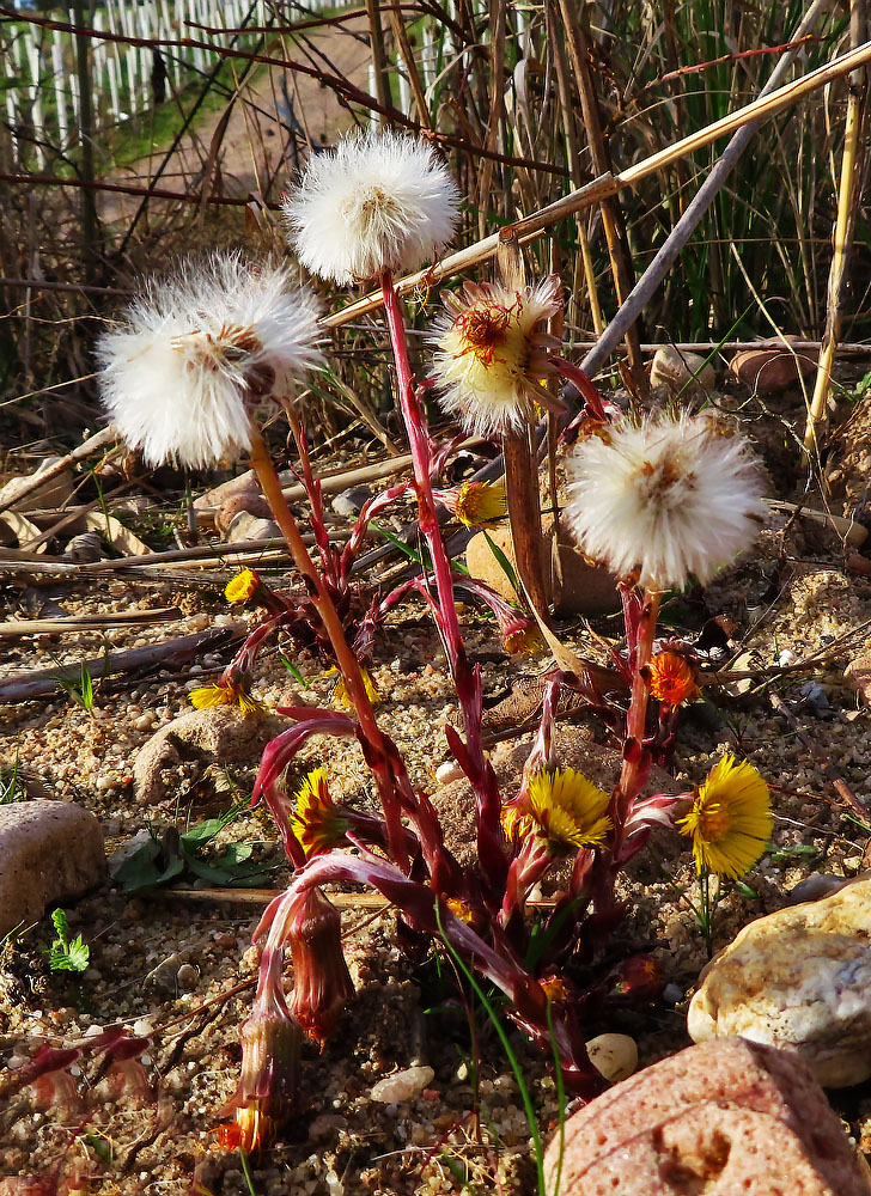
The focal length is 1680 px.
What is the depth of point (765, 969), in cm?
31.6
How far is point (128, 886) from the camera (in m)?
0.385
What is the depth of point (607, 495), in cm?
28.0
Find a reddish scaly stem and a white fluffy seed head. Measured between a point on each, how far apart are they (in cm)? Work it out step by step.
Reddish scaly stem: pixel (334, 636), depth ≈ 29.8 cm
White fluffy seed head: pixel (205, 359), depth ≈ 27.2 cm
Difference across the image ≈ 4.9 cm
Depth difference = 29.8 − 27.2 = 2.6 cm
Total distance = √(difference across the image² + depth difference²) = √(4.9² + 2.6²) = 5.5 cm
